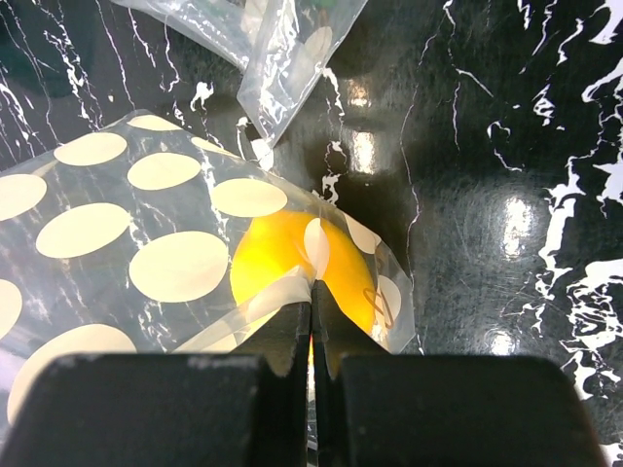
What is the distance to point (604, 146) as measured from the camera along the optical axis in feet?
0.449

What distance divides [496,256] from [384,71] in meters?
0.098

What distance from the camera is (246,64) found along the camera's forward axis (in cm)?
18.8

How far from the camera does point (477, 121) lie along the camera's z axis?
0.502 ft

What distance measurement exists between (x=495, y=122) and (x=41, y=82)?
0.309m

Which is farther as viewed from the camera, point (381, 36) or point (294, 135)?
point (294, 135)

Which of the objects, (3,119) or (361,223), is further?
(3,119)

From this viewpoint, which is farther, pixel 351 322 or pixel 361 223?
pixel 361 223

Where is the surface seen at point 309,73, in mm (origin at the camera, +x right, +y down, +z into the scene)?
(-3, -75, 175)

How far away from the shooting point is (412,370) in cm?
3.3

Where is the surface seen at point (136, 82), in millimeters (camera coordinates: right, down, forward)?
(-110, -96, 232)

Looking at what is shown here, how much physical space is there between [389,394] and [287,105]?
0.574 ft

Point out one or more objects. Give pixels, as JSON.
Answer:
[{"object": "small yellow-orange plastic fruit", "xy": [282, 263]}]

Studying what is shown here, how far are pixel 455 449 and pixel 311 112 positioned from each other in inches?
6.91

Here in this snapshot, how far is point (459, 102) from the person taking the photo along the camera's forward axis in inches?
6.02

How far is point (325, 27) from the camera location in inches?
6.36

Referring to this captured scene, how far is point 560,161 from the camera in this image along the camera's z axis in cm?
14.6

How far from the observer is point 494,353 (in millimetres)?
209
